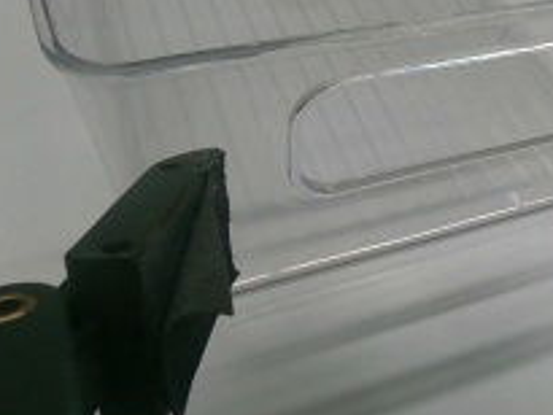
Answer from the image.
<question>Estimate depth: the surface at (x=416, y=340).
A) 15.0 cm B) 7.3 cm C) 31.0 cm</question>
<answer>A</answer>
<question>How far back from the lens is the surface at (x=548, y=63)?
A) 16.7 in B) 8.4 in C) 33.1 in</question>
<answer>B</answer>
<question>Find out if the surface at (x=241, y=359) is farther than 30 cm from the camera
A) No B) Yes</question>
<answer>A</answer>
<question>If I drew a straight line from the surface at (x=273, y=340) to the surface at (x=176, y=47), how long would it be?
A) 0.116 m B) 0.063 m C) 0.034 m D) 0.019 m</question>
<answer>A</answer>
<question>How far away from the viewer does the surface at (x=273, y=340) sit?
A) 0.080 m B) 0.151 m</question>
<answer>B</answer>
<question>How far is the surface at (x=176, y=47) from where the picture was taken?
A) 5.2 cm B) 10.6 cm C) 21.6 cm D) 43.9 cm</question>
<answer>C</answer>
